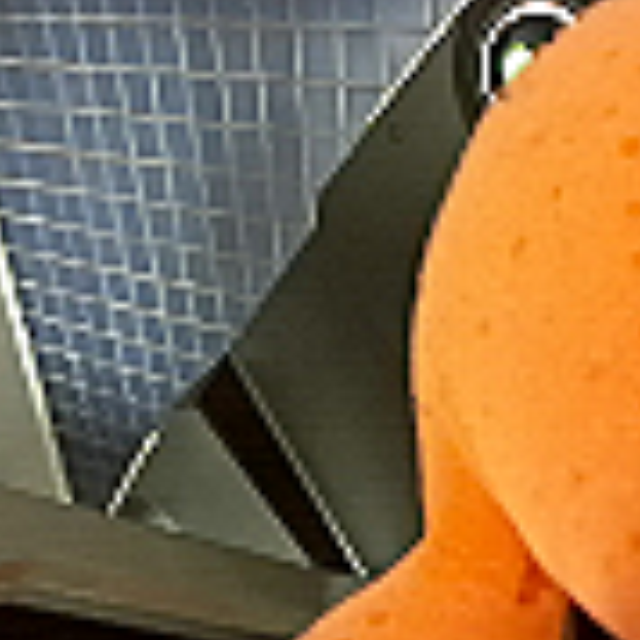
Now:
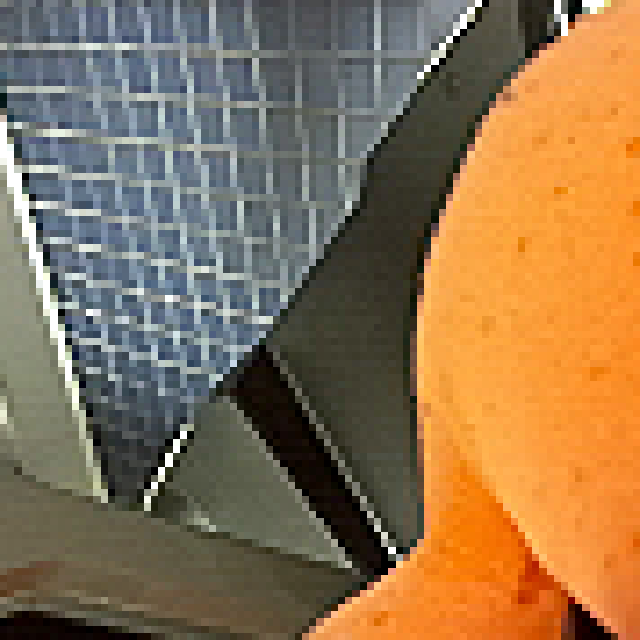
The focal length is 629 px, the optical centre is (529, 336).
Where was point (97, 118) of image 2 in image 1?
[63, 132]
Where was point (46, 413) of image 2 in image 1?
[10, 420]
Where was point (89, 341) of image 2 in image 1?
[53, 348]
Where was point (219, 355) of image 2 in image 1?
[182, 363]
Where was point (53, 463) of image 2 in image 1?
[18, 469]
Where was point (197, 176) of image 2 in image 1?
[162, 191]
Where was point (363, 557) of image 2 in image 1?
[319, 556]
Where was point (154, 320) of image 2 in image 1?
[117, 328]
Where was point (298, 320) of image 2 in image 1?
[261, 332]
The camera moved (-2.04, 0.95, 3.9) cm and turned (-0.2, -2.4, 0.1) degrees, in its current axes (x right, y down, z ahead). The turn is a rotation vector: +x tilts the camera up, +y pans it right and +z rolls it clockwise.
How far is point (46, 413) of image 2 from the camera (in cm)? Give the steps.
In image 1: (10, 420)
Lens distortion: small
Corrected for the turn = (10, 420) rotated by (0.2, 2.4, -0.1) degrees = (53, 416)
Disparity in x = 53 - 46 = 7 px, too small to triangulate
Depth ≈ 100.8 cm
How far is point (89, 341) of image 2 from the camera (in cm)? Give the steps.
In image 1: (53, 348)
Lens distortion: small
Corrected for the turn = (53, 348) rotated by (0.2, 2.4, -0.1) degrees = (93, 346)
Disparity in y = 346 - 341 = 5 px, too small to triangulate
Depth ≈ 96.9 cm
